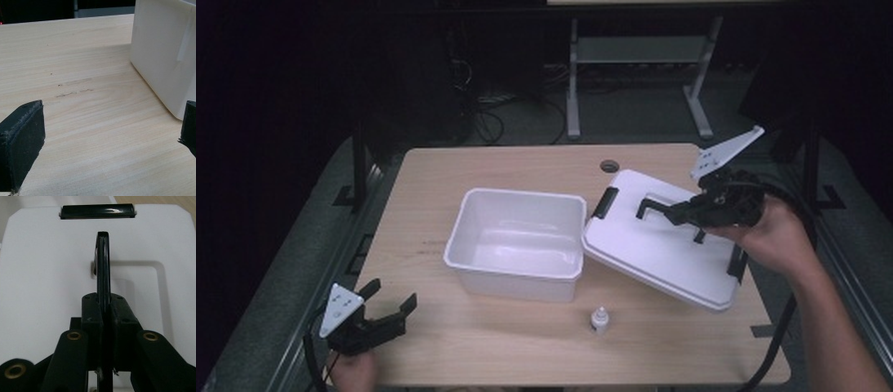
Q: When you look at this photo, can you tell me which of the two, the spot at pixel (22, 291) or the spot at pixel (106, 264), is positioned farther away from the camera that took it?
A. the spot at pixel (106, 264) B. the spot at pixel (22, 291)
A: B
Q: Work out how far the lid @ (41, 273) is from the camera's viewpoint.
A. 168 mm B. 440 mm C. 272 mm D. 713 mm
A: A
Q: depth from camera for the spot at pixel (74, 276)
A. 294 mm B. 168 mm
A: B
